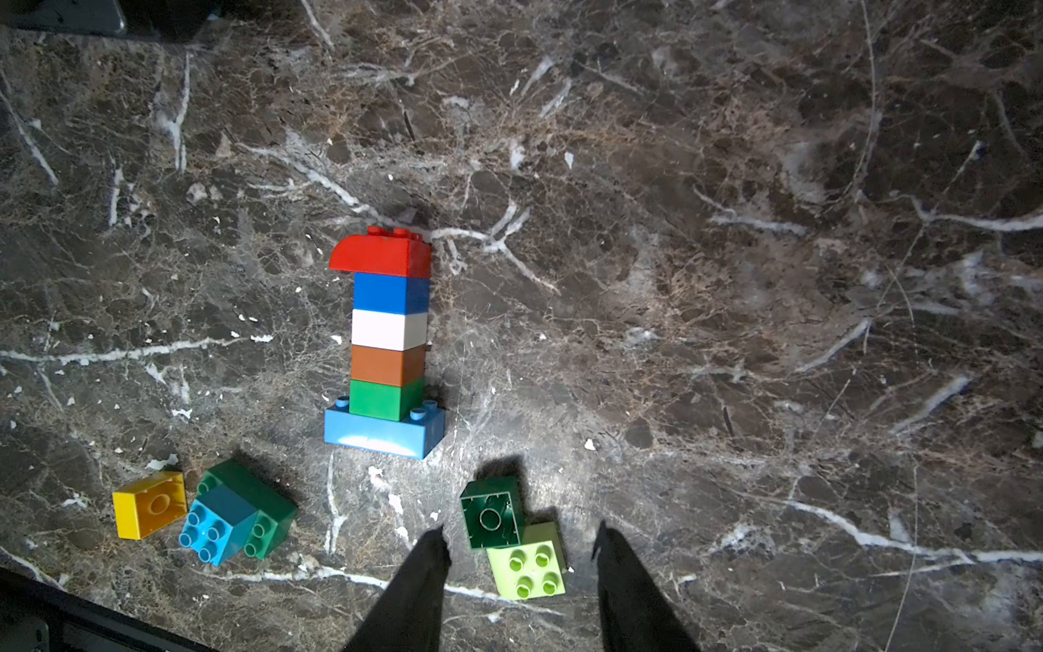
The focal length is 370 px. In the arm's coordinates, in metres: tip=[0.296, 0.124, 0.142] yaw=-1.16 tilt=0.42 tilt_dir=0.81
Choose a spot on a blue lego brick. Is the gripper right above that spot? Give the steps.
Blue lego brick: pixel (219, 521)
Going straight down, the gripper lands at: (556, 405)
Error right in the picture ≈ -0.212 m
Error up in the picture ≈ -0.072 m
Picture right, in the arm's axes = (cos(yaw), sin(yaw)) = (cos(-1.16), sin(-1.16)) = (0.399, -0.917)
Picture up, in the arm's axes = (-sin(yaw), cos(yaw)) = (0.917, 0.399)
Move = error right · picture right + error up · picture up = -0.212 · (0.399, -0.917) + (-0.072) · (0.917, 0.399) = (-0.151, 0.166) m
New position = tip + move = (0.296, 0.124) + (-0.151, 0.166) = (0.145, 0.290) m
Length of the move = √((-0.151)² + 0.166²) = 0.224 m
Lined up (within 0.02 m)? 0.224 ≥ 0.02, so no
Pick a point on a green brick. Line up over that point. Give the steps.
Green brick: pixel (527, 566)
Going straight down, the gripper lands at: (556, 405)
Error right in the picture ≈ -0.015 m
Error up in the picture ≈ -0.089 m
Picture right, in the arm's axes = (cos(yaw), sin(yaw)) = (cos(-1.16), sin(-1.16)) = (0.399, -0.917)
Picture up, in the arm's axes = (-sin(yaw), cos(yaw)) = (0.917, 0.399)
Move = error right · picture right + error up · picture up = -0.015 · (0.399, -0.917) + (-0.089) · (0.917, 0.399) = (-0.088, -0.022) m
New position = tip + move = (0.296, 0.124) + (-0.088, -0.022) = (0.208, 0.102) m
Length of the move = √((-0.088)² + (-0.022)²) = 0.091 m
Lined up before the move (within 0.02 m)? 0.091 ≥ 0.02, so no
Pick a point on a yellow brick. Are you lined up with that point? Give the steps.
Yellow brick: pixel (150, 506)
Going straight down, the gripper lands at: (556, 405)
Error right in the picture ≈ -0.289 m
Error up in the picture ≈ -0.077 m
Picture right, in the arm's axes = (cos(yaw), sin(yaw)) = (cos(-1.16), sin(-1.16)) = (0.399, -0.917)
Picture up, in the arm's axes = (-sin(yaw), cos(yaw)) = (0.917, 0.399)
Move = error right · picture right + error up · picture up = -0.289 · (0.399, -0.917) + (-0.077) · (0.917, 0.399) = (-0.186, 0.234) m
New position = tip + move = (0.296, 0.124) + (-0.186, 0.234) = (0.110, 0.358) m
Length of the move = √((-0.186)² + 0.234²) = 0.299 m
Lined up (within 0.02 m)? 0.299 ≥ 0.02, so no
